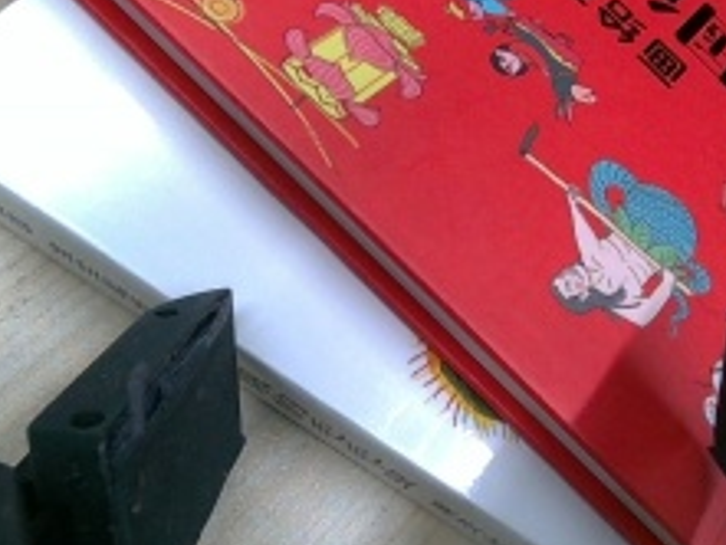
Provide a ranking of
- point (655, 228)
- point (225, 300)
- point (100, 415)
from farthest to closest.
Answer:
1. point (655, 228)
2. point (225, 300)
3. point (100, 415)

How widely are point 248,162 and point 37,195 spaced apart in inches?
1.18

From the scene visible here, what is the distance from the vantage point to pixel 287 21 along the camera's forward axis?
0.100 metres

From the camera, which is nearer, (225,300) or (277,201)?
(225,300)

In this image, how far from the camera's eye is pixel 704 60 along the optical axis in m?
0.138

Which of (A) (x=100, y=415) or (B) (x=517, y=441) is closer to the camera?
(A) (x=100, y=415)

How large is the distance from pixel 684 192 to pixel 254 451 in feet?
0.269

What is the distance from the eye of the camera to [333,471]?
0.374ft

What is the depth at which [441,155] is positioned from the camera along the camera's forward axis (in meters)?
0.099

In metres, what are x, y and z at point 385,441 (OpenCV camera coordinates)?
(0.004, 0.025, 0.104)

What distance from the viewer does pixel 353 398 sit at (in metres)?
0.105

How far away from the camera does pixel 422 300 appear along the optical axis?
98mm

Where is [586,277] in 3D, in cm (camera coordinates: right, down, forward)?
(3.1, 0.1, 9.8)

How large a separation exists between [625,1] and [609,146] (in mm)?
41

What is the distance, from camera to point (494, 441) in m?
0.108

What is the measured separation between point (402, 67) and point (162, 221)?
0.040 metres

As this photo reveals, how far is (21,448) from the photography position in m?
0.104

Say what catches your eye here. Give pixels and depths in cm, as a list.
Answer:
- thinner white book [133, 261]: 10.4 cm
